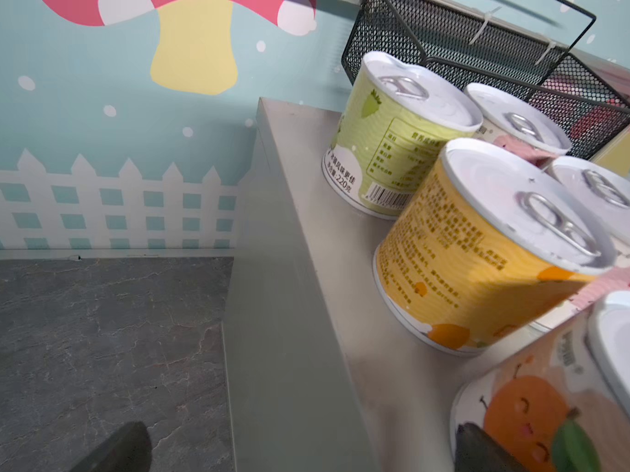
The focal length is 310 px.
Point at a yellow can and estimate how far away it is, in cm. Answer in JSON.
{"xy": [493, 246], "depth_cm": 10.8}
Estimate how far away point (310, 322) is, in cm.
15.9
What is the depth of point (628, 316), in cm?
9.3
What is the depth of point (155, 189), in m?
0.499
